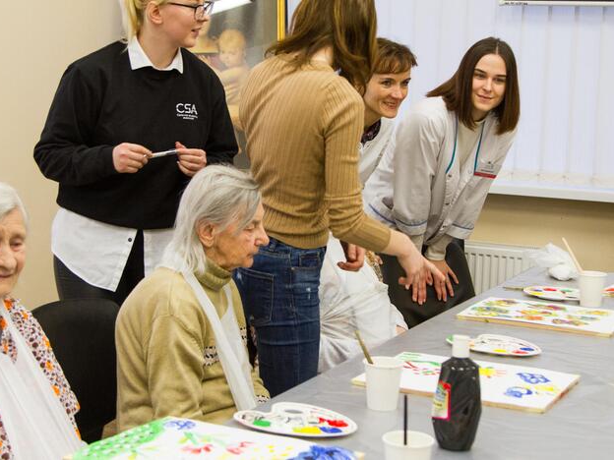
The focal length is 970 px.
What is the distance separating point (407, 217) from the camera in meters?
3.29

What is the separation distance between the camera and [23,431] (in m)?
1.70

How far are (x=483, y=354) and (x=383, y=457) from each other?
673 mm

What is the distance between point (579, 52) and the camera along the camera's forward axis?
14.1 ft

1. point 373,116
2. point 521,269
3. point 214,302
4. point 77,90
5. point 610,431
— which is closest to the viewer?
point 610,431

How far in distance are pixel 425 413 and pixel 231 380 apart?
45 cm

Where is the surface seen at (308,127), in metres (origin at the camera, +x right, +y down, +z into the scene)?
(0.00, -0.23, 2.16)

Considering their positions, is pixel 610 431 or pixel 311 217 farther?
pixel 311 217

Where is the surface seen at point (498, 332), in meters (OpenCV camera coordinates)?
(0.46, 0.25, 2.35)

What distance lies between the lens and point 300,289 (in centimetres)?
225

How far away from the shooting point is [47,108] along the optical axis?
3901mm

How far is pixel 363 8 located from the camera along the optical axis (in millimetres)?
2207

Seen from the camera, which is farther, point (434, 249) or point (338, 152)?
point (434, 249)

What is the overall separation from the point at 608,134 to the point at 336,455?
10.7 ft

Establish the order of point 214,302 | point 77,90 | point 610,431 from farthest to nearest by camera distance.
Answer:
point 77,90, point 214,302, point 610,431

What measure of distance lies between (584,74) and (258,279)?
258 cm

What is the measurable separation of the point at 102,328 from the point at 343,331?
4.46 feet

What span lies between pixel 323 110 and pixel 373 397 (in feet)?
2.32

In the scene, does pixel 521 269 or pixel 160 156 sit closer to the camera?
pixel 160 156

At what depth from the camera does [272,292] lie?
224cm

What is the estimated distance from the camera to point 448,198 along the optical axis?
3.39 meters

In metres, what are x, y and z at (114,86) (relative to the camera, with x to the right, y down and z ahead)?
(-0.51, -0.38, 2.55)

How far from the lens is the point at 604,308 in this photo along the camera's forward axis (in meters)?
2.70
